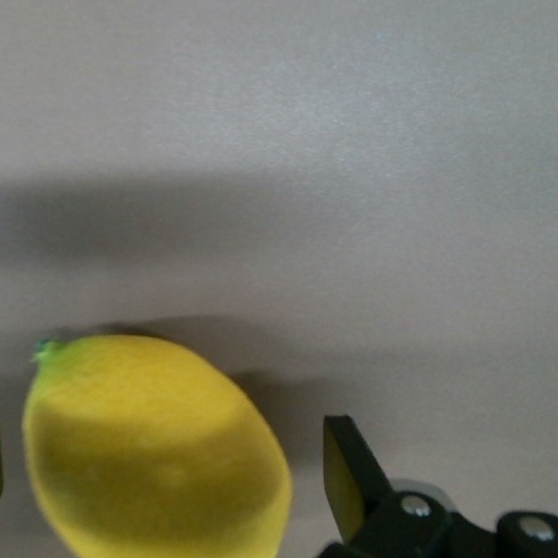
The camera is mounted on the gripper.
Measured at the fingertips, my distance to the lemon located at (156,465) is 0.9 inches.
